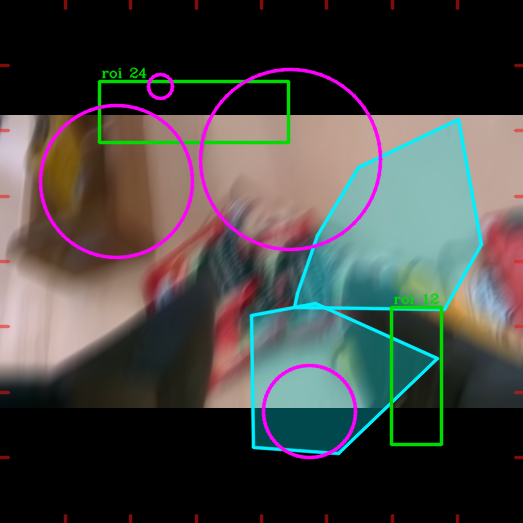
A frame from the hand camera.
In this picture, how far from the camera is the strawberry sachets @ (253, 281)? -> 9.7 inches.
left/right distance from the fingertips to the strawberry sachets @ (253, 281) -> 0.2 inches left.
